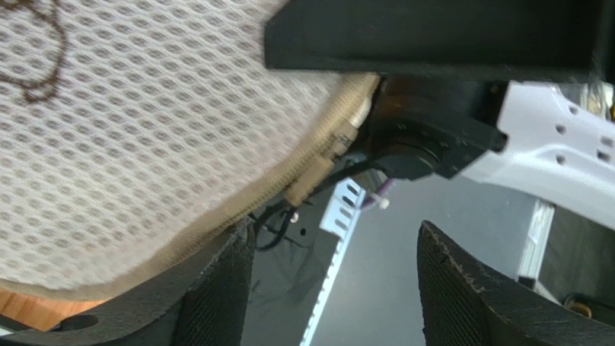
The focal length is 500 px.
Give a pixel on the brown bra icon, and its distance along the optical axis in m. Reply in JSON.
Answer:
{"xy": [14, 35], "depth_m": 0.133}

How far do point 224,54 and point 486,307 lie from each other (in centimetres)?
9.3

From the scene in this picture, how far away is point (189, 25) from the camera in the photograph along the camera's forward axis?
0.435 feet

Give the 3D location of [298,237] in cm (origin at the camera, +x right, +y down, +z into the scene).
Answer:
(-0.6, 5.0, 38.5)

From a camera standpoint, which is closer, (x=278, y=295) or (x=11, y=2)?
(x=11, y=2)

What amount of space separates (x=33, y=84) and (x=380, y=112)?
19.4 centimetres

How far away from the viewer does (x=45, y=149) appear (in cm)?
14.1

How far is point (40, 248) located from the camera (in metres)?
0.147

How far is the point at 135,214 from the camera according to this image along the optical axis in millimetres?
143

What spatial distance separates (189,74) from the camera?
0.136m

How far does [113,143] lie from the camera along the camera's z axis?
0.141 metres

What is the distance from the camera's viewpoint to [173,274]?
9.8 centimetres

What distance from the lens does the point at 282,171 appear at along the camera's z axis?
0.140m

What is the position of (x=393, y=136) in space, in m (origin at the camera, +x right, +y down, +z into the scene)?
(0.052, -0.022, 0.292)

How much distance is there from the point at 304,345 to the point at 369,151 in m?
0.179

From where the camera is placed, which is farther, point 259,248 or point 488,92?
point 259,248

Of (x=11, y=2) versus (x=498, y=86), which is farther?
(x=498, y=86)

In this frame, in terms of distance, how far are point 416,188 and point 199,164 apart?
1.282 feet
